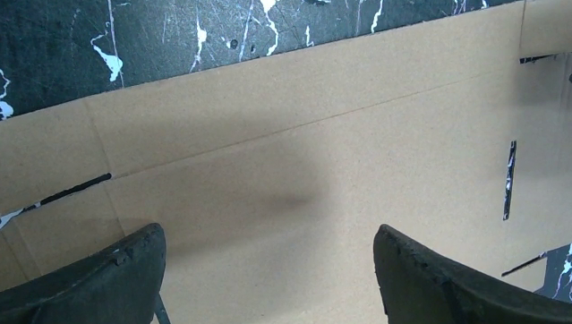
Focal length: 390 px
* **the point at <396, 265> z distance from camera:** 12 centimeters
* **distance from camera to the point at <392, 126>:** 18 centimeters
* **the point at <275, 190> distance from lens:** 16 centimeters
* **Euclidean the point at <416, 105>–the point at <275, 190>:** 8 centimeters
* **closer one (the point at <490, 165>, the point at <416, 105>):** the point at <416, 105>
